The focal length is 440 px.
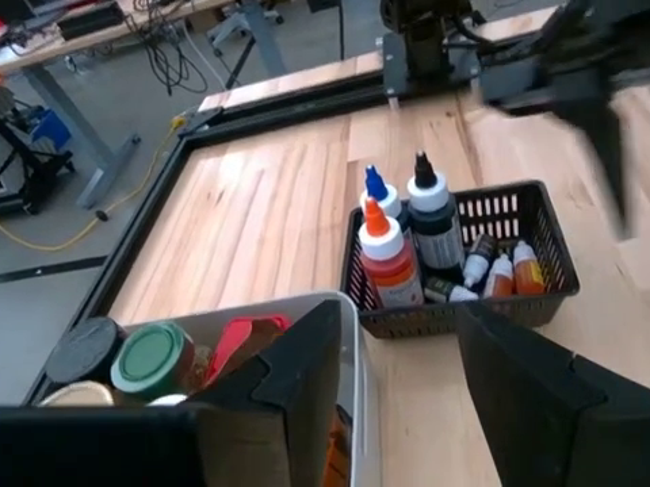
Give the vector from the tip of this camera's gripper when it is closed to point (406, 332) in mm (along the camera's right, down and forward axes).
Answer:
(42, 46, 213)

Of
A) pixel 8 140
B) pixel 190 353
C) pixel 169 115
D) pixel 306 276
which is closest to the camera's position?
pixel 190 353

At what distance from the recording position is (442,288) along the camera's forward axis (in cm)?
32.1

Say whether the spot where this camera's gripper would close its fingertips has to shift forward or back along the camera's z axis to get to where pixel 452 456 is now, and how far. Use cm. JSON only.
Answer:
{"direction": "forward", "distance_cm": 15.3}

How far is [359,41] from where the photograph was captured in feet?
9.617

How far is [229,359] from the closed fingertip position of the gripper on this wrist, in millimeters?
122

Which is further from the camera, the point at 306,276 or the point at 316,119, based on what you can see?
the point at 316,119

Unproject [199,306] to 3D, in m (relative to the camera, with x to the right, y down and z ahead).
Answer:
(-0.119, 0.060, 0.430)

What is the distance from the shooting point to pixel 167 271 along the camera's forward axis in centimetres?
48.5

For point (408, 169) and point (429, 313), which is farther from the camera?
point (408, 169)

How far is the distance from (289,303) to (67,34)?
6.976 feet

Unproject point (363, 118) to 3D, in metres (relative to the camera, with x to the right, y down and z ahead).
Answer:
(0.052, -0.167, 0.583)

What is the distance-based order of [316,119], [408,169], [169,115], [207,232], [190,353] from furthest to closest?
[169,115] > [316,119] > [207,232] > [408,169] > [190,353]

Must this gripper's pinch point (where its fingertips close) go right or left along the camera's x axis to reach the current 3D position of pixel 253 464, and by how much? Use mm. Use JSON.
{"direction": "left", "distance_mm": 27}

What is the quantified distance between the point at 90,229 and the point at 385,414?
240.8cm

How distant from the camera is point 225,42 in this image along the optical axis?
370.9 cm

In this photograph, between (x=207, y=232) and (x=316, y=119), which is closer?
(x=207, y=232)

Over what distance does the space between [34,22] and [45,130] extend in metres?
0.945

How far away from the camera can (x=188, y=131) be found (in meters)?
0.677

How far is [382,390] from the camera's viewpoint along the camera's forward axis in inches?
12.07

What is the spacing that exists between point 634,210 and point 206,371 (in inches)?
13.74

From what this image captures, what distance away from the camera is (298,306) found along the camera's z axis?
285mm

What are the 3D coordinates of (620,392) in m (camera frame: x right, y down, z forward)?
(0.042, 0.021, 0.058)

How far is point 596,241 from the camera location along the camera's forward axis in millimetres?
332

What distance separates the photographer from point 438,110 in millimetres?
540

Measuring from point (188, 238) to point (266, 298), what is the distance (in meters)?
0.156

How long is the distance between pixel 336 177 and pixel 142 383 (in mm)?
327
